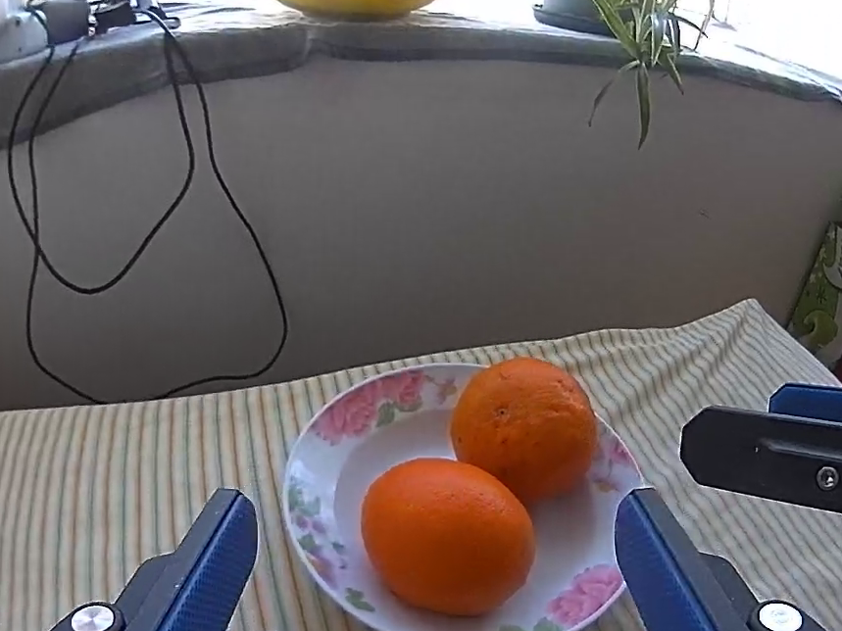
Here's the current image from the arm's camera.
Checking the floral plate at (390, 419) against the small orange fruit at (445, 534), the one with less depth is the small orange fruit.
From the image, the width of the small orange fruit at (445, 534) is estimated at 7 centimeters.
